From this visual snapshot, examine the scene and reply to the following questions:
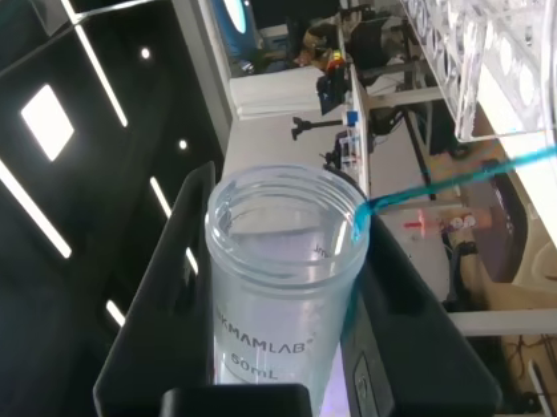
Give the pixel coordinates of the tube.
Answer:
[286, 299]

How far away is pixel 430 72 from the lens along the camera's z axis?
2934 millimetres

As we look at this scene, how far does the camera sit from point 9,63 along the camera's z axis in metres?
3.213

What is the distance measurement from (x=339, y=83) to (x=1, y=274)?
9.691ft

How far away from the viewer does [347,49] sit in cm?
361.5

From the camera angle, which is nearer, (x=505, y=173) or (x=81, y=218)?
(x=505, y=173)

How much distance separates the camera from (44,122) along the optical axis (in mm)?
3524

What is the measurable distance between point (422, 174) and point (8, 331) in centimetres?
390.2

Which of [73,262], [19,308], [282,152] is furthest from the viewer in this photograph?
[282,152]

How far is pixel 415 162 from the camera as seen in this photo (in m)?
4.460

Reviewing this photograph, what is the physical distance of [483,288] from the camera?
2.985 meters

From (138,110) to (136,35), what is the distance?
36.09 inches

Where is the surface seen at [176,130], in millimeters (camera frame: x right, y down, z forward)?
(-1379, -1043, 5628)

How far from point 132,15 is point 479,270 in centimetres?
450.4

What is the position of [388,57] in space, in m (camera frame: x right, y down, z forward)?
(0.945, -1.310, 3.808)

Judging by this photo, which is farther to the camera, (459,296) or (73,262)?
(73,262)

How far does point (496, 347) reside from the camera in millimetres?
2759

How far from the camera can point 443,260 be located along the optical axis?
3596 millimetres
